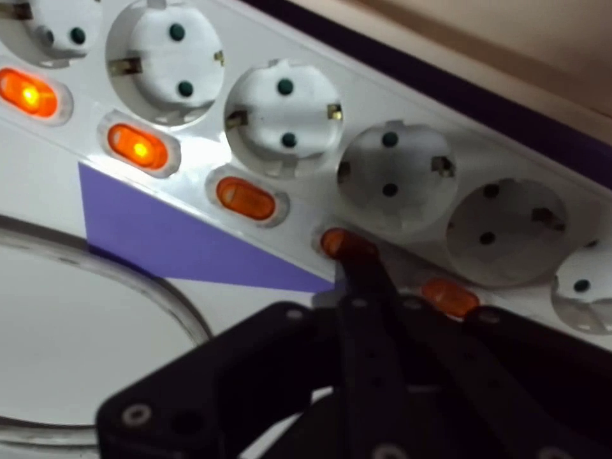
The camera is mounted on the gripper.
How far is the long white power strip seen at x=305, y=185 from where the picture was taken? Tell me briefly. Close to 0.161 m.
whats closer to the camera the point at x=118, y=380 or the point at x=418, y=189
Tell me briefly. The point at x=418, y=189, I think.
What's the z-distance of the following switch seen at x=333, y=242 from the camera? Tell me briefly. Close to 0.168 m.
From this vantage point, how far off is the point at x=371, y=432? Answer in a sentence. It's 0.074 m away.
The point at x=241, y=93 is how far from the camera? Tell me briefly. Around 0.159 m.
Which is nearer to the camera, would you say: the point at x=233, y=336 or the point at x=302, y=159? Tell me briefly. Closer: the point at x=233, y=336
